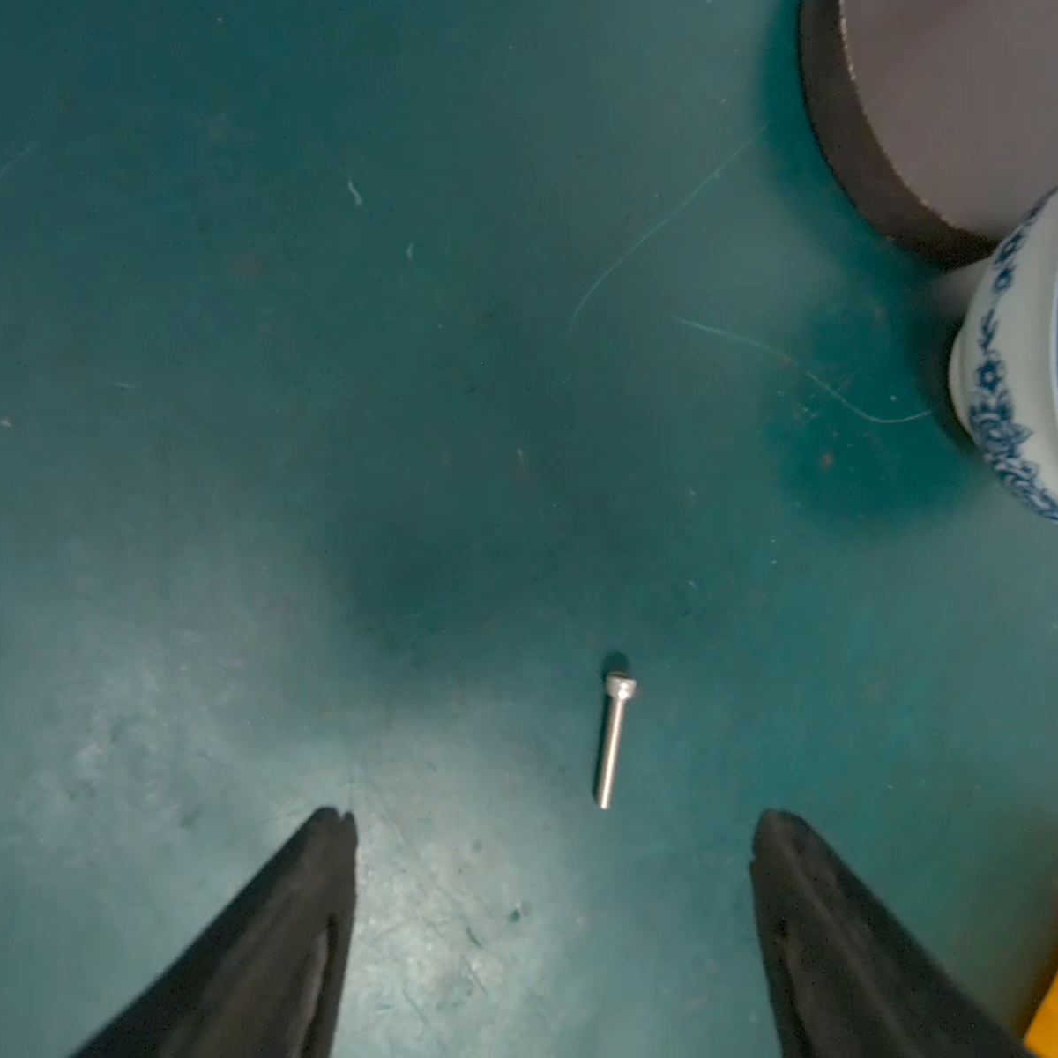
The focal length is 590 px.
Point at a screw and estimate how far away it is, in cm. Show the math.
Location: (621, 689)
Endpoints: (610, 801), (622, 673)
Size in pixels = sqrt((622 - 610)**2 + (801 - 673)**2) = 129 px
Real size ~ 3.4 cm
Distance = focal length * real size / size in pixels = 590 * 3.4 / 129 = 15.6 cm
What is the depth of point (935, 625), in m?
0.20
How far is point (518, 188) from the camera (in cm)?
16.0
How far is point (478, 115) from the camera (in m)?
0.16
